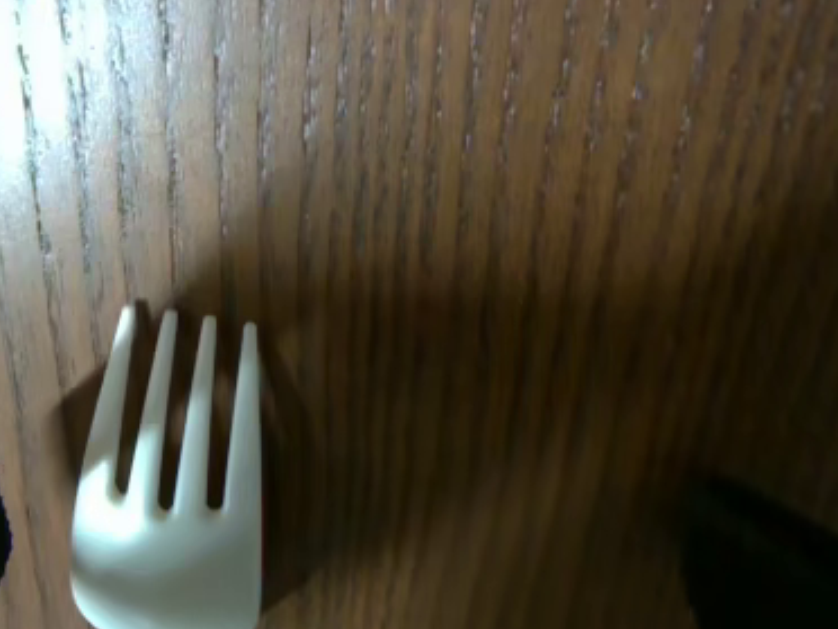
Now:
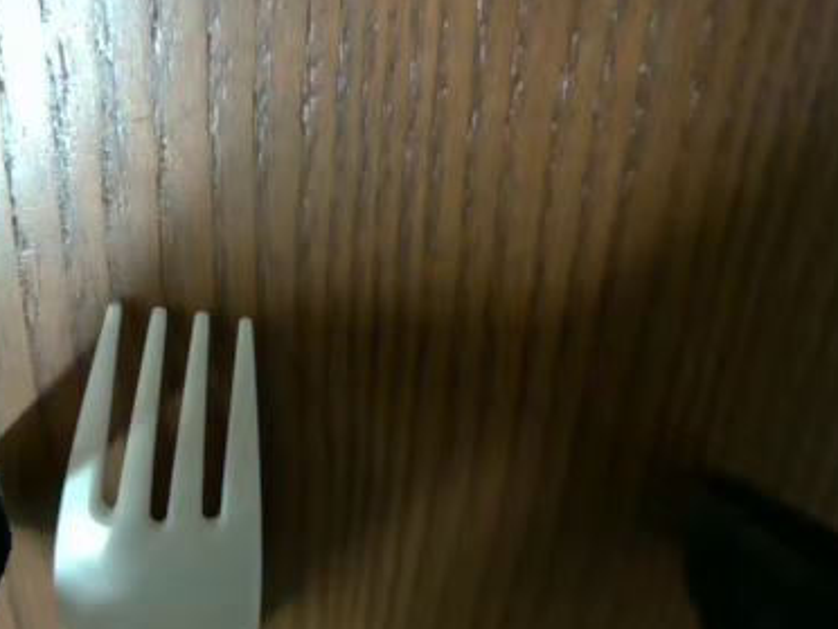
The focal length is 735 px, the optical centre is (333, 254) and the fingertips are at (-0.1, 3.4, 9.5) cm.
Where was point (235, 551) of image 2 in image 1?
[236, 544]
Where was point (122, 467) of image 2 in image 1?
[133, 460]
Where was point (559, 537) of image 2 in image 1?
[552, 537]
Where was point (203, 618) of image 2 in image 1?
[206, 605]
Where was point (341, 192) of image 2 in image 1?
[340, 206]
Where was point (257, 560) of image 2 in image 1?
[258, 554]
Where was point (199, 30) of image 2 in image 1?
[206, 53]
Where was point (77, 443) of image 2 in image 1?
[93, 435]
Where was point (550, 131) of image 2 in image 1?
[542, 153]
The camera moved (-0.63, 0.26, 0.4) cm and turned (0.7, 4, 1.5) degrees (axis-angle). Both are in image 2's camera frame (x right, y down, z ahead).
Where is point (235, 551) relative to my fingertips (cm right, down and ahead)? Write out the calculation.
Same point in image 1: (236, 544)
Lens distortion: small
With the camera's turn undone = (236, 544) rotated by (-0.7, -4, -1.5) degrees = (191, 561)
Shift in x = 191 − 235 = -44 px
Pixels from centre = 191 − 333 = -142 px
Depth = (focal length × move right − pixels from centre × move ahead) ÷ shift = (735 × (-0.63) − (-142) × 0.4) ÷ (-44) = (-463.05 − (-56.8)) ÷ (-44) = -406.25 ÷ (-44) = 9.2 cm
Right of the camera = (x − centre x) × depth ÷ focal length = (235 − 333) × 9.2 ÷ 735 = -1.2 cm
Down from the camera = (y − centre y) × depth ÷ focal length = (551 − 254) × 9.2 ÷ 735 = 3.7 cm
Offset = (right, down, depth) − fingertips = (-1.2, 3.7, 9.2) − (-0.1, 3.4, 9.5) = (-1.1, 0.3, -0.3) cm
If I closed now, would that point be between the fingertips? yes
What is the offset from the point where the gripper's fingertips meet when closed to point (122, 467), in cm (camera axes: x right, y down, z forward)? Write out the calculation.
Same point in image 1: (133, 460)
Lens distortion: small
With the camera's turn undone = (133, 460) rotated by (-0.7, -4, -1.5) degrees = (82, 480)
Shift in x = 82 − 122 = -40 px
Pixels from centre = 82 − 333 = -251 px
Depth = (focal length × move right − pixels from centre × move ahead) ÷ shift = (735 × (-0.63) − (-251) × 0.4) ÷ (-40) = (-463.05 − (-100.4)) ÷ (-40) = -362.65 ÷ (-40) = 9.1 cm
Right of the camera = (x − centre x) × depth ÷ focal length = (122 − 333) × 9.1 ÷ 735 = -2.6 cm
Down from the camera = (y − centre y) × depth ÷ focal length = (467 − 254) × 9.1 ÷ 735 = 2.6 cm
Offset = (right, down, depth) − fingertips = (-2.6, 2.6, 9.1) − (-0.1, 3.4, 9.5) = (-2.5, -0.8, -0.4) cm
If I closed now, would that point be between the fingertips? maybe
